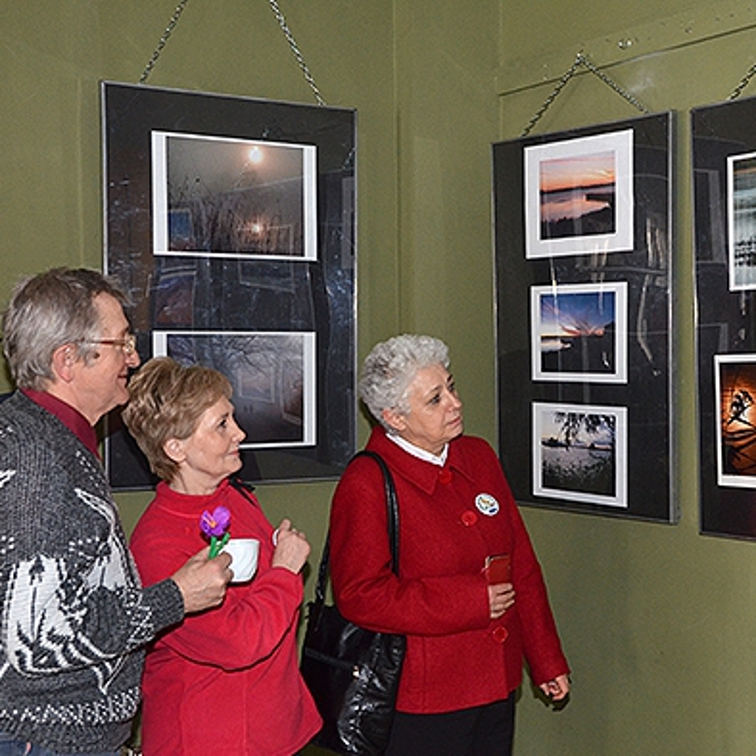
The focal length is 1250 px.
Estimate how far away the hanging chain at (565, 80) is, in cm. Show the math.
Edges: (519, 134), (646, 110)
True size: about 37.2 cm
Size in pixels = sqrt((646 - 519)^2 + (134 - 110)^2) = 129 px
Distance from the camera = focal length * true size / size in pixels = 1250 * 37.2 / 129 = 360.5 cm
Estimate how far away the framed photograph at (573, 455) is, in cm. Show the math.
Edges: (579, 404), (579, 503)
True size: about 28.3 cm
Size in pixels = 503 - 404 = 99 px
Distance from the camera = focal length * true size / size in pixels = 1250 * 28.3 / 99 = 357.3 cm
